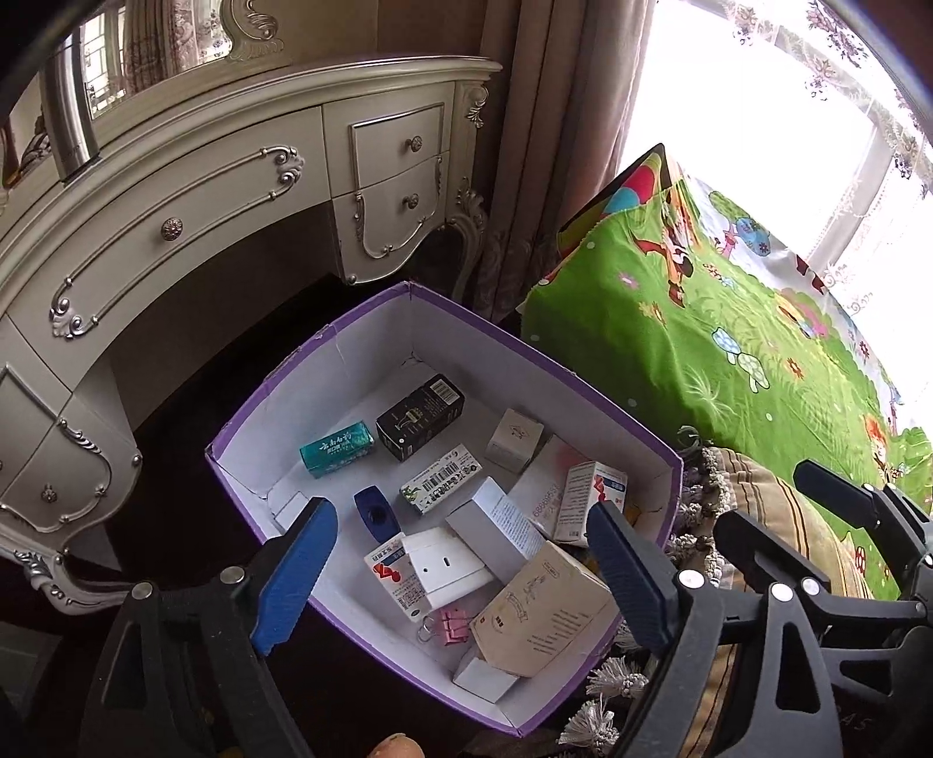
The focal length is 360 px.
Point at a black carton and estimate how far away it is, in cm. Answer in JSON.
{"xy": [420, 417], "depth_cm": 33.2}
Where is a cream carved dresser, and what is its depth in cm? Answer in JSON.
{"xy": [233, 193], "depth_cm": 31.1}
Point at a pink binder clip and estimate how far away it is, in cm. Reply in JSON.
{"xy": [446, 624], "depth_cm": 26.0}
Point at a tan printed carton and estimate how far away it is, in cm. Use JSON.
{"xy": [545, 613], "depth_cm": 21.0}
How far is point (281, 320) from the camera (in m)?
1.025
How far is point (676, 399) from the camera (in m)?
0.290
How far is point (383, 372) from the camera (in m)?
0.385
